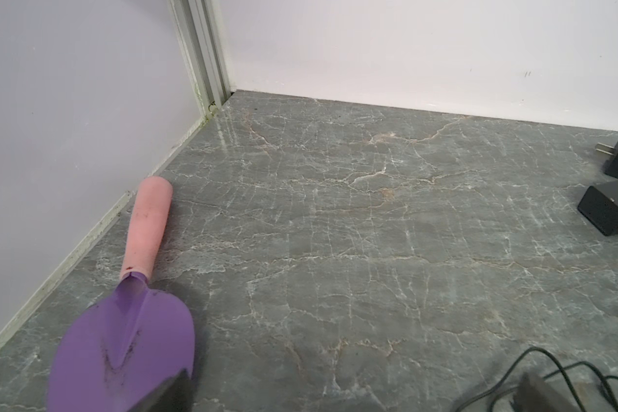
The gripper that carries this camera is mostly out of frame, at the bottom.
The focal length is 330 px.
Query: Figure out whether the black plug at x=617, y=204 lies left or right of the hand.
Result: right
Query: if the hand moves 28 centimetres straight ahead, does it still fall short of the black plug at x=617, y=204
(yes/no)
Result: No
